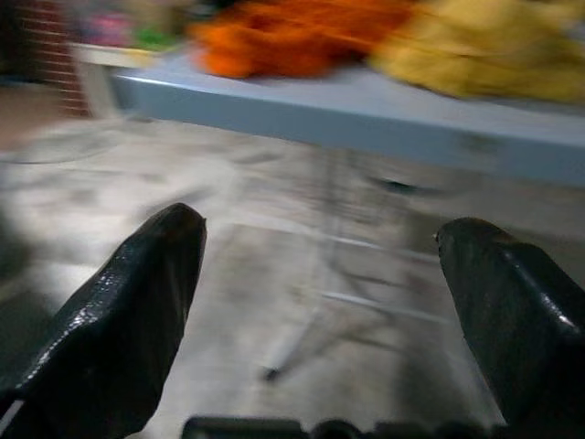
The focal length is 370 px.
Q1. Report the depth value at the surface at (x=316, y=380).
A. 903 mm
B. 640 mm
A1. A. 903 mm

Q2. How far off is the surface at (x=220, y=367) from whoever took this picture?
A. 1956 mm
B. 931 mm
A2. B. 931 mm

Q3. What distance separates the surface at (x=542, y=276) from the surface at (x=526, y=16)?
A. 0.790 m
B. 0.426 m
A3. B. 0.426 m

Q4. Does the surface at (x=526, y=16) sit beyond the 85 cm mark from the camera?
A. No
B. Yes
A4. A. No

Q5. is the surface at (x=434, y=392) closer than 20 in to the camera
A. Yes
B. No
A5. B. No

